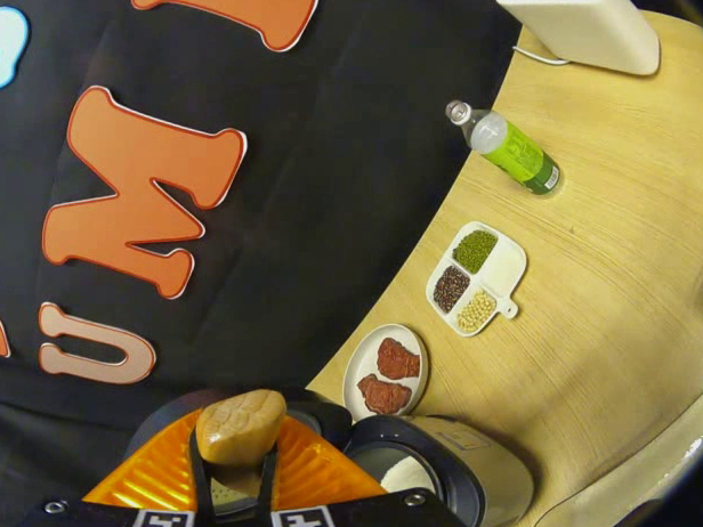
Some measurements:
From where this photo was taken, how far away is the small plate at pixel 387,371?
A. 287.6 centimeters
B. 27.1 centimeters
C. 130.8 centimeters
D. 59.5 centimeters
D
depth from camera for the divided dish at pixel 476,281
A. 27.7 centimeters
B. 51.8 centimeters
B
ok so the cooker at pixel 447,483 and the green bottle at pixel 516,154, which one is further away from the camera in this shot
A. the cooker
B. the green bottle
B
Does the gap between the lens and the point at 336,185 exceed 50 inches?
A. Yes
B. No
B
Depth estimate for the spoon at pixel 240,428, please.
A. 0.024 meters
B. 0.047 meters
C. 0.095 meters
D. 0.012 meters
C
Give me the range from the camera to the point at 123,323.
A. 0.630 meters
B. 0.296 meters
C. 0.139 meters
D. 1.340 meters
A
